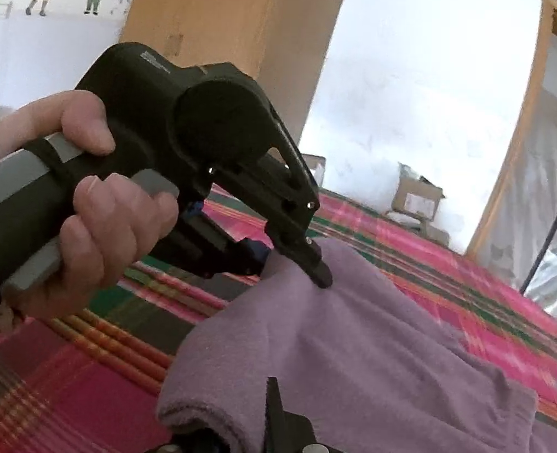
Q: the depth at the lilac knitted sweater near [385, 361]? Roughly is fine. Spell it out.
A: Sixteen centimetres
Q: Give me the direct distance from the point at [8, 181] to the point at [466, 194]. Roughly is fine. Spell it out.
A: One hundred sixty centimetres
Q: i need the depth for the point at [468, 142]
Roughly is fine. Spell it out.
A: One hundred thirty-three centimetres
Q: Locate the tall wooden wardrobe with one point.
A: [237, 27]
